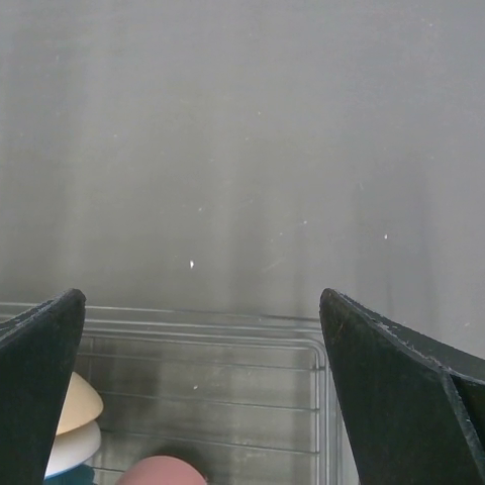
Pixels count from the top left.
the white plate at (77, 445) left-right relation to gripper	left
